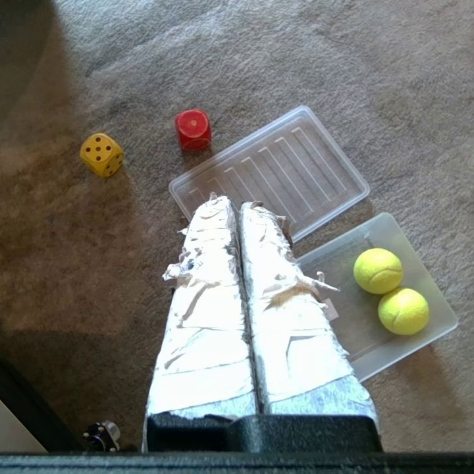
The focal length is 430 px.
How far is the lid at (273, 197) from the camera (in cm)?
69.5
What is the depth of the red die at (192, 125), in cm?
65.6
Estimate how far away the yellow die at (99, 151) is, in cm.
64.0
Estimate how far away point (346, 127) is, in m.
0.703
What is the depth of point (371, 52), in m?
0.736
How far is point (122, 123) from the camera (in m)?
0.706
